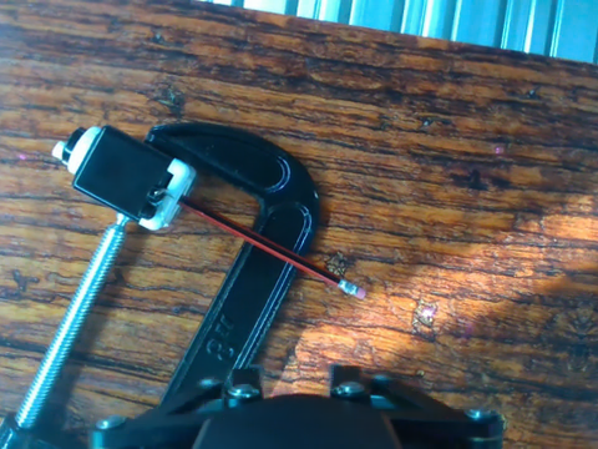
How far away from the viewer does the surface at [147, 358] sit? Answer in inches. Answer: 16.5 in
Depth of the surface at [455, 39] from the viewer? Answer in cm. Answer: 42.7 cm
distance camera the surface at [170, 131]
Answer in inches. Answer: 15.6 in
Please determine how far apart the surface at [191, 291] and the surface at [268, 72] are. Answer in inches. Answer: 6.8 in
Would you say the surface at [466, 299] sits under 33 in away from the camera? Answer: Yep
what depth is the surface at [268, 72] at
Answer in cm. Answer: 41.9 cm
